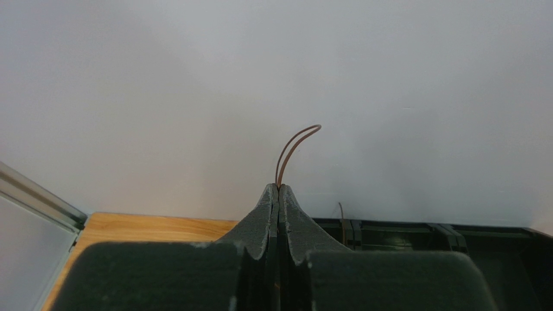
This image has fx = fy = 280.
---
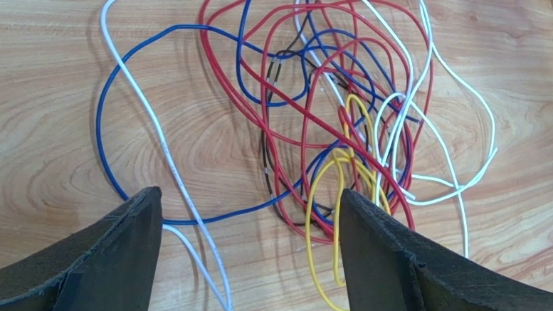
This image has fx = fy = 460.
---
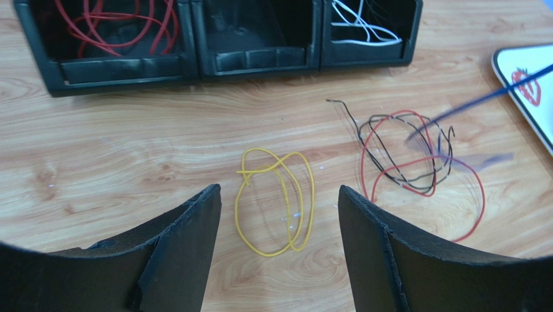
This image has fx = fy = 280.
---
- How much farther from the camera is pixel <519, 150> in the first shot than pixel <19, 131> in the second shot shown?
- 0.088 m
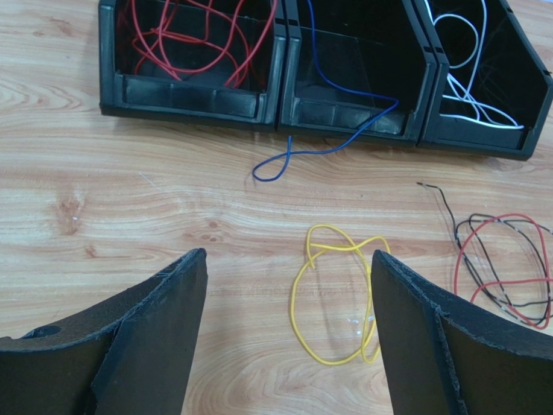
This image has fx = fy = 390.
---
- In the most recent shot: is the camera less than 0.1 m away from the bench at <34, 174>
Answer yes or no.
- no
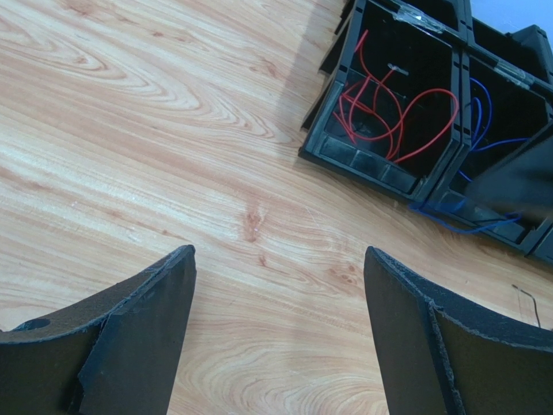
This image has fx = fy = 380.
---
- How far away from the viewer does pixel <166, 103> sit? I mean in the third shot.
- approximately 0.276 m
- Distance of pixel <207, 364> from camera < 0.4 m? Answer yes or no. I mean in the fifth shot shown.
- yes
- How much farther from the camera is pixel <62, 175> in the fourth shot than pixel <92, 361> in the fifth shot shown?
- 0.199 m
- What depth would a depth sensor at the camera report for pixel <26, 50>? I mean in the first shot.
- approximately 0.231 m
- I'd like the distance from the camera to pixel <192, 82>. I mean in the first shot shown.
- approximately 0.237 m
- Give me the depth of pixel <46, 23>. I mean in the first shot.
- approximately 0.207 m
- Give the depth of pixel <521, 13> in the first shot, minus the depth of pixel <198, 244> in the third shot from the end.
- 0.058 m
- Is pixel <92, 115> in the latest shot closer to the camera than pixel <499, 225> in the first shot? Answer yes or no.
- yes
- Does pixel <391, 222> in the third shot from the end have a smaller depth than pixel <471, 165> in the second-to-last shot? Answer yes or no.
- yes
